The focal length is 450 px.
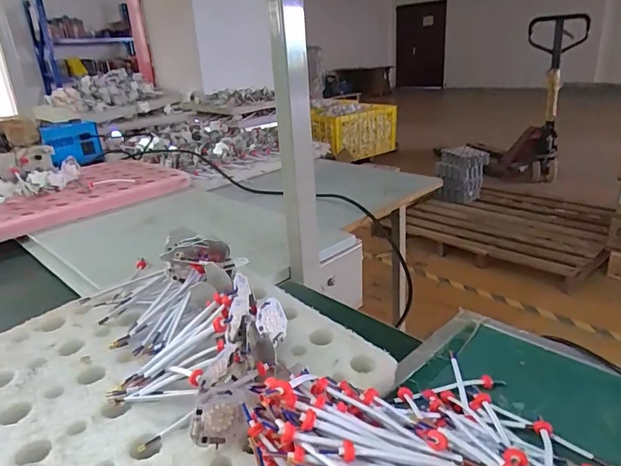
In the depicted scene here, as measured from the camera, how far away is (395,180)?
1200 millimetres

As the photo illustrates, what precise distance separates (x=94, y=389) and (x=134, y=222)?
602mm

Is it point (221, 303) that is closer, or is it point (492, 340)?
point (221, 303)

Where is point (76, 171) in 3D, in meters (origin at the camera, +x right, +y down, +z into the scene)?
(-0.625, -0.163, 1.215)

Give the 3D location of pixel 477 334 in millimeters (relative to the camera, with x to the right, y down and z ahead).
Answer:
(209, 127, 570)

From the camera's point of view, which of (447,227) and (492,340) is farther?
(447,227)

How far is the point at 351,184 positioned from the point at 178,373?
867 millimetres

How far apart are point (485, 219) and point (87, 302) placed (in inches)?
95.31

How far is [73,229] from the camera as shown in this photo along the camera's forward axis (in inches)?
38.81

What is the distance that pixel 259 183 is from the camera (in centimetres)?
133.0

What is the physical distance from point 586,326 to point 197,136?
170.7 centimetres

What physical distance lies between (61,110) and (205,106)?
73.7cm

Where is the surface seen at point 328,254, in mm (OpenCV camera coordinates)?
(31, 37, 777)

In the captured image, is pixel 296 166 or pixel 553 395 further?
pixel 296 166

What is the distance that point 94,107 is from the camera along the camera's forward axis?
1.822m

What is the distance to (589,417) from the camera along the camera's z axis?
17.44 inches

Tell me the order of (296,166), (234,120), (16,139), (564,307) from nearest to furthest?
(296,166) < (16,139) < (564,307) < (234,120)

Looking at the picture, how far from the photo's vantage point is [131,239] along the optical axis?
3.337 ft

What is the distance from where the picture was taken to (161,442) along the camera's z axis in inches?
15.33

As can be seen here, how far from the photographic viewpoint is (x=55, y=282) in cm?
83.8

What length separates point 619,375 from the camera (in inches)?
19.13

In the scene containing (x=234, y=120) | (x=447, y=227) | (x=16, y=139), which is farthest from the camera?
(x=447, y=227)

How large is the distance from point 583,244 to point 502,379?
6.866 ft
